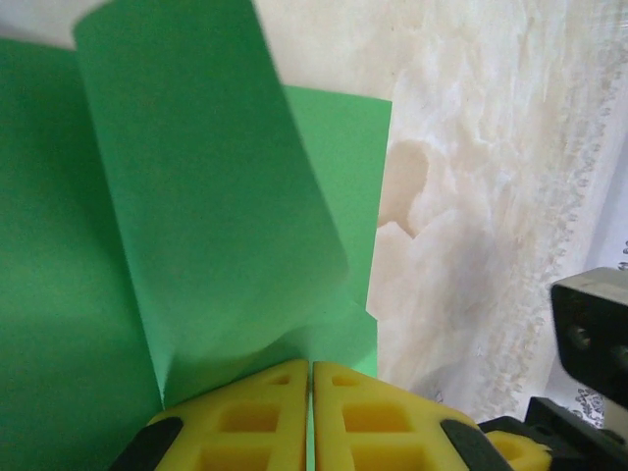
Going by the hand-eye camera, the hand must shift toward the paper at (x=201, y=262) up.
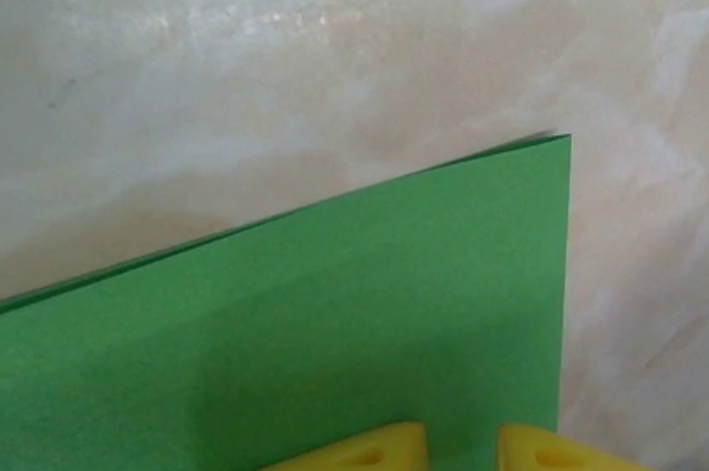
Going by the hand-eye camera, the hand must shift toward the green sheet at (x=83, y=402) up.
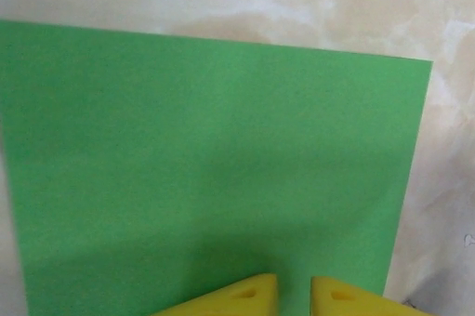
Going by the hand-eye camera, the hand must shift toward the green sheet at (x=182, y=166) up.
